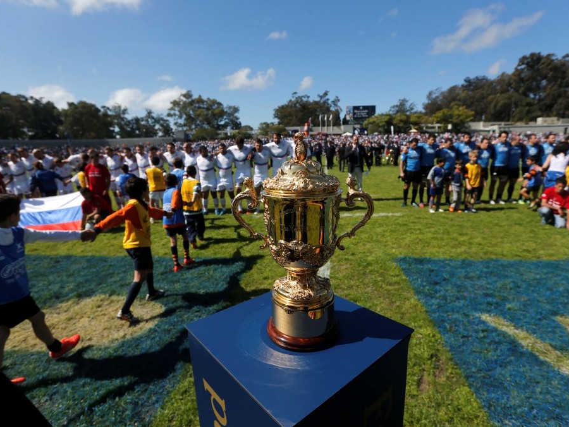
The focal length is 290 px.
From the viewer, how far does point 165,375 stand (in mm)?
2970

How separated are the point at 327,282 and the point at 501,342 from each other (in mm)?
2785

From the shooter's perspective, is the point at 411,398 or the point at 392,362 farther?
the point at 411,398

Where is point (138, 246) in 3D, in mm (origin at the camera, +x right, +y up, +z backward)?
(-1975, -445, -4014)

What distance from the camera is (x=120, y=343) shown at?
11.6ft

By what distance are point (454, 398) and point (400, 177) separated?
27.3 ft

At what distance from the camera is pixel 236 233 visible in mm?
7512

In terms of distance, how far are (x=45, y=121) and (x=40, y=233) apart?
78236 mm

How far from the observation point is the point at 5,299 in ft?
9.51

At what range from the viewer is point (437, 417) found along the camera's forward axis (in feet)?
7.83

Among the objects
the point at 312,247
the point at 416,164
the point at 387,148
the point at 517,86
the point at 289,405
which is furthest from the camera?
the point at 517,86

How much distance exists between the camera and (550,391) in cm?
255

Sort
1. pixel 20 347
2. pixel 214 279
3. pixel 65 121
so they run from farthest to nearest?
pixel 65 121 > pixel 214 279 > pixel 20 347

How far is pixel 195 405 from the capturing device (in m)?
2.63

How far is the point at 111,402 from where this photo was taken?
269 cm

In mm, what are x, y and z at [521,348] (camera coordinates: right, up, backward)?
(2532, -1438, -3082)

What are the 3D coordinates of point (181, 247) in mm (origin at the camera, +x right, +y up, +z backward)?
(-2375, -784, -6791)

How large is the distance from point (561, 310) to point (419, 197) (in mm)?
7697

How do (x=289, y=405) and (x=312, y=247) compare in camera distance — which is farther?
(x=312, y=247)

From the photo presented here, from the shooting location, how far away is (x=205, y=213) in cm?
996

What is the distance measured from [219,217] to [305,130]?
7.31 meters

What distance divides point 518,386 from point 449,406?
739 mm

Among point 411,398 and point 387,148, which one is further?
point 387,148
